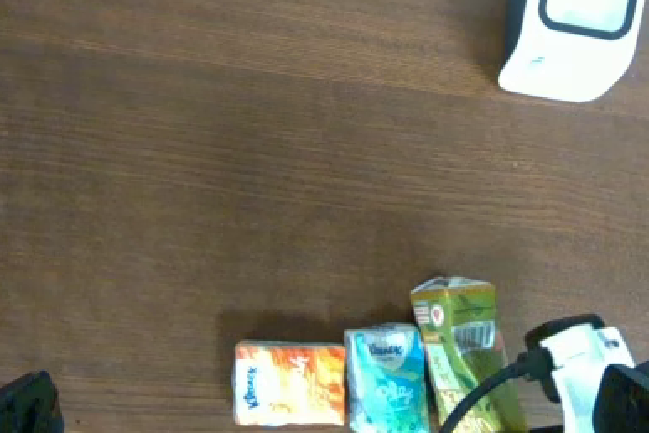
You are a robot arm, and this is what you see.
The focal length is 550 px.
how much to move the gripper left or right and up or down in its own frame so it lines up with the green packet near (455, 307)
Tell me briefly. The gripper should go 8.1 cm right and 14.8 cm down.
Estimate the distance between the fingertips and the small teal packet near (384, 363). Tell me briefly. It's 28.5 cm.
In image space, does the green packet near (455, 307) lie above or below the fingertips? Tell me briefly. The green packet near (455, 307) appears above the fingertips in the picture.
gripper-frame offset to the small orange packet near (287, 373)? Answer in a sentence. The gripper should go 3.0 cm left, 18.8 cm down and 20.7 cm forward.
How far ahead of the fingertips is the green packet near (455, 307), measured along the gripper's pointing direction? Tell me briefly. 22.5 cm from the fingertips.
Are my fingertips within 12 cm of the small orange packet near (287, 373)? No.
